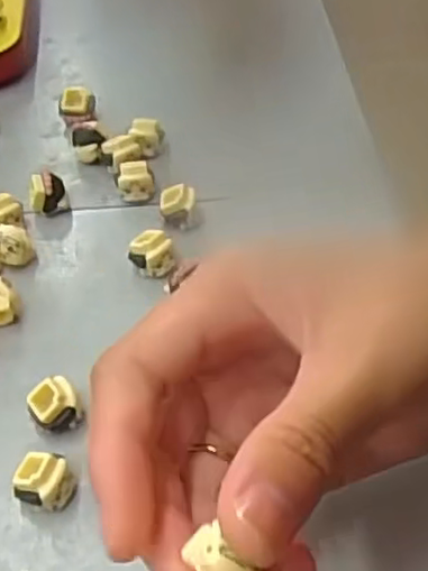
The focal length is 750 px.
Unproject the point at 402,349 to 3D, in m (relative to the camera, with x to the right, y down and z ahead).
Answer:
(0.040, 0.014, 0.162)

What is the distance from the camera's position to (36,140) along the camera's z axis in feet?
1.113

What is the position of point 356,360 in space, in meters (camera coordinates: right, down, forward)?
(0.030, 0.016, 0.160)

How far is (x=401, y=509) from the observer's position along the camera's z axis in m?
0.220

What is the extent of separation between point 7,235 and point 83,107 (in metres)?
0.088

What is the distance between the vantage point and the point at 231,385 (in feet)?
0.635

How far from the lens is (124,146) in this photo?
0.312 metres

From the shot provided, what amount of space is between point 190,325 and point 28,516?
8.6 cm

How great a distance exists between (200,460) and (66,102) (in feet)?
0.666

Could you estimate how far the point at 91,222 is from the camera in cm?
30.3

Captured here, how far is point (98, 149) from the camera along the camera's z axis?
1.039 feet

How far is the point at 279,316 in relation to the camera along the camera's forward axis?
0.589ft

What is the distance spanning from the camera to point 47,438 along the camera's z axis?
0.233 meters

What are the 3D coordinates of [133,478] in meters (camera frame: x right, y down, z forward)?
(-0.016, 0.039, 0.150)

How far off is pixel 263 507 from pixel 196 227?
0.569 feet

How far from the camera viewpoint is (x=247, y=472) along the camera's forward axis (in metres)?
0.144
